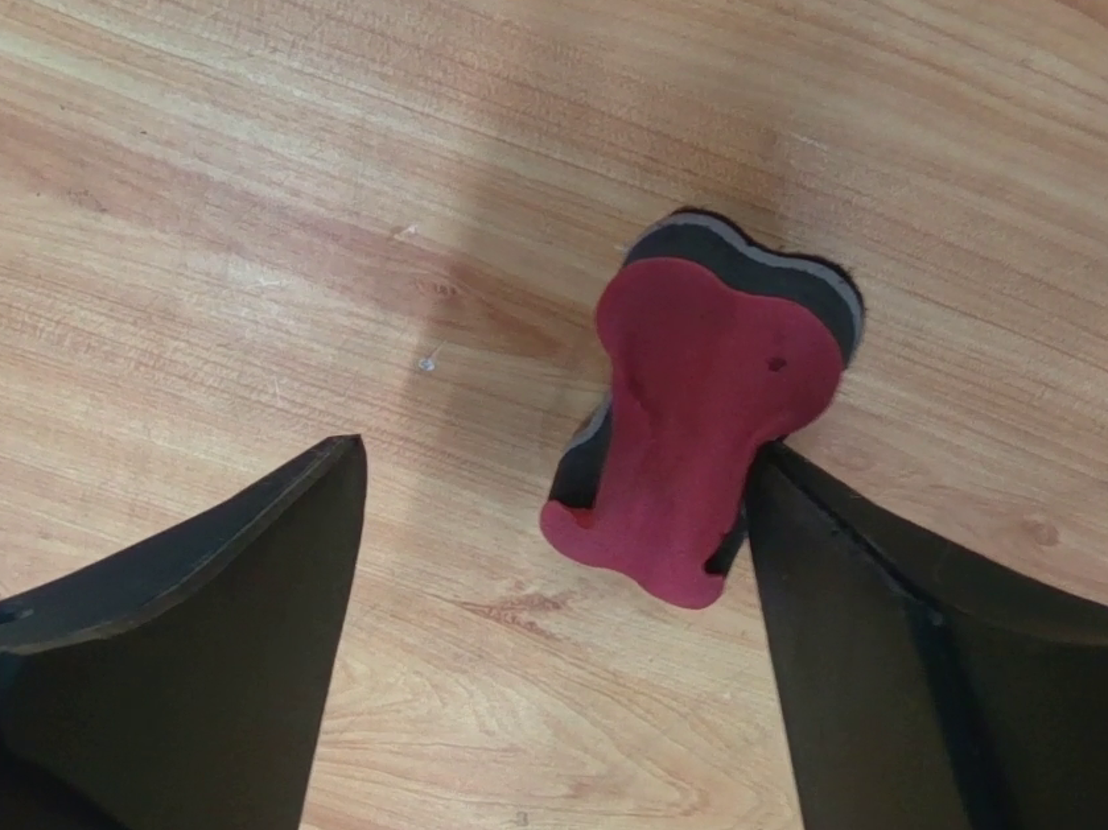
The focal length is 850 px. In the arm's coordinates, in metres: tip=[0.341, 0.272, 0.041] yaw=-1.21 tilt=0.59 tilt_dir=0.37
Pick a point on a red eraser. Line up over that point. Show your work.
Red eraser: at (701, 409)
Going straight down, the gripper lands at: (552, 407)
Offset right in the image ~ 0.024 m
Offset up in the image ~ 0.012 m
Image right, in the arm's axes = (cos(yaw), sin(yaw)) = (cos(-1.21), sin(-1.21)) = (0.353, -0.936)
Image up, in the arm's axes = (-sin(yaw), cos(yaw)) = (0.936, 0.353)
Move = offset right * image right + offset up * image up = 0.024 * (0.353, -0.936) + 0.012 * (0.936, 0.353) = (0.020, -0.018) m
Goal = tip + move = (0.341, 0.272) + (0.020, -0.018) = (0.361, 0.254) m
Length of the move = sqrt(0.020**2 + (-0.018)**2) = 0.027 m
Already lined up (within 0.02 m)? 0.027 >= 0.02, so no
